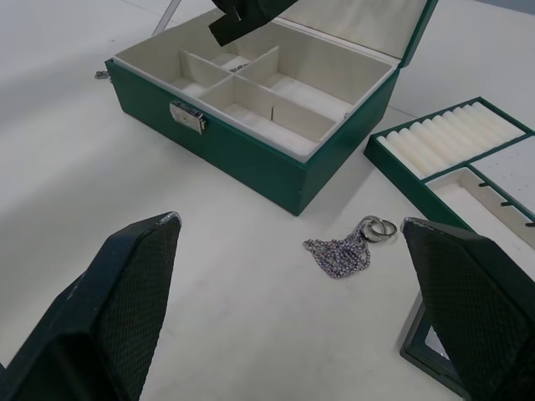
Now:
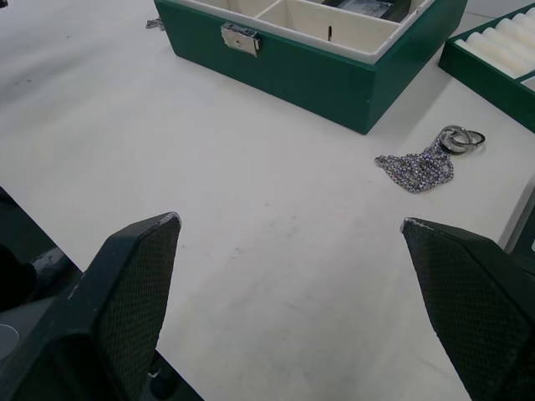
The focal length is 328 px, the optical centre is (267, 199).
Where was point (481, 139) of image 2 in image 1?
[394, 230]
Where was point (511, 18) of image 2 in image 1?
[421, 122]
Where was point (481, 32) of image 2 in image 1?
[398, 131]
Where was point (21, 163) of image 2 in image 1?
out of view
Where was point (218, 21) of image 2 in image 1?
[167, 95]
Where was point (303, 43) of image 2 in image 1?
[246, 132]
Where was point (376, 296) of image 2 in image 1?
[295, 384]
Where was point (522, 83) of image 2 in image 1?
[426, 184]
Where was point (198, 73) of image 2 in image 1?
[144, 134]
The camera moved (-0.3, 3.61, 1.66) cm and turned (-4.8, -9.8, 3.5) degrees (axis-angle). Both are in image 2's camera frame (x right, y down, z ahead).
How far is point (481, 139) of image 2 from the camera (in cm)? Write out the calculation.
In image 1: (394, 230)
Lens distortion: small
Corrected for the turn = (394, 230) rotated by (4.8, 9.8, -3.5) degrees = (464, 194)
Parallax in y = 194 - 139 = 55 px
Pixels from centre = 194 - 199 = -5 px
Depth = (focal length × move down - pixels from centre × move ahead) / parallax = (328 × 3.61 - (-5) × 1.66) / 55 = (1184.08 - (-8.3)) / 55 = 1192.38 / 55 = 21.7 cm
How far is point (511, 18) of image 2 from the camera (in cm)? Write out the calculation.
In image 1: (421, 122)
Lens distortion: small
Corrected for the turn = (421, 122) rotated by (4.8, 9.8, -3.5) degrees = (495, 70)
Parallax in y = 70 - 18 = 52 px
Pixels from centre = 70 - 199 = -129 px
Depth = (focal length × move down - pixels from centre × move ahead) / parallax = (328 × 3.61 - (-129) × 1.66) / 52 = (1184.08 - (-214.14)) / 52 = 1398.22 / 52 = 26.9 cm
